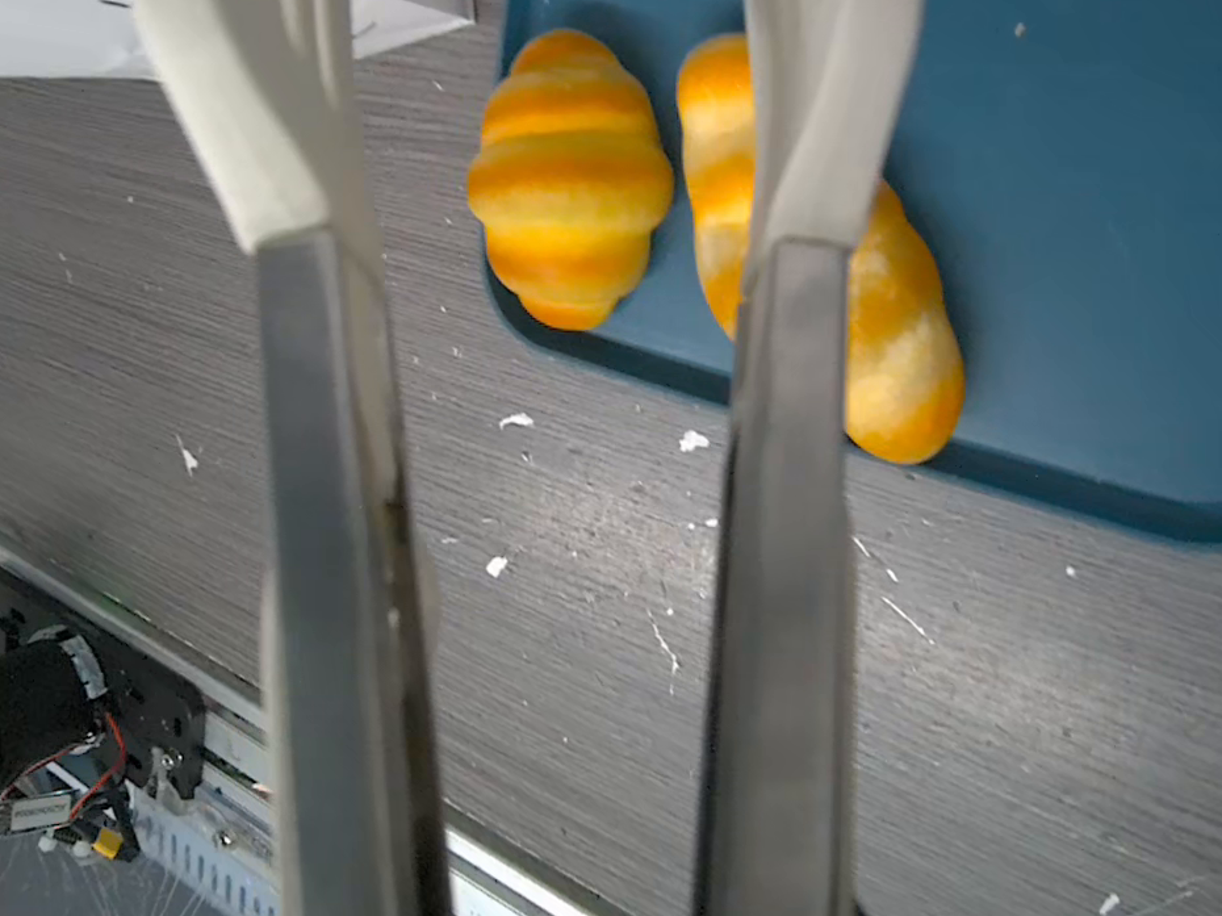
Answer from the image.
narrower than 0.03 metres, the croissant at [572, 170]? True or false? False.
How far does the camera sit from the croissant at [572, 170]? 274 millimetres from the camera.
